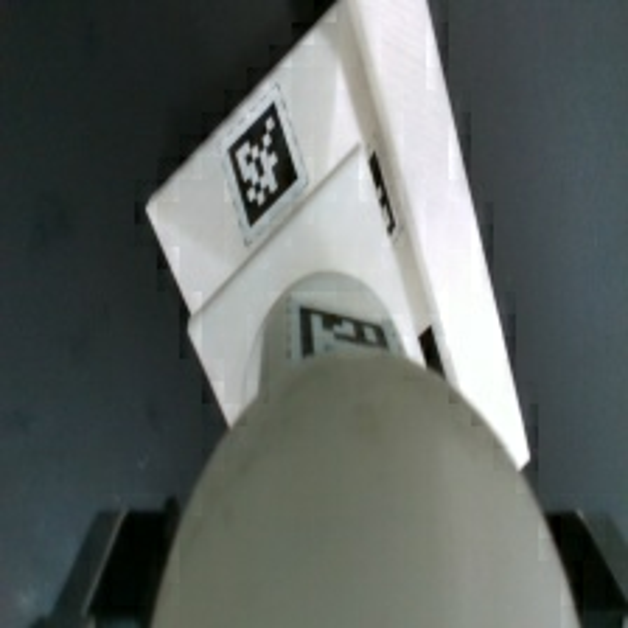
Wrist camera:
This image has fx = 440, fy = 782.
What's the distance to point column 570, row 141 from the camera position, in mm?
In camera coordinates, point column 570, row 141 has a depth of 194 mm.
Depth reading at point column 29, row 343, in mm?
Point column 29, row 343 is at a depth of 184 mm.
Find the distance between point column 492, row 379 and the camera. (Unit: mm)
Seen from the camera, point column 492, row 379 lies at a depth of 180 mm.
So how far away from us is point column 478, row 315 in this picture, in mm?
The z-distance from the camera to point column 478, row 315 is 172 mm.
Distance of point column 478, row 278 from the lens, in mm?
The camera is separated from point column 478, row 278 by 169 mm.
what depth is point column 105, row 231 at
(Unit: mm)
From the viewpoint of this photo, point column 105, row 231 is 178 mm away.
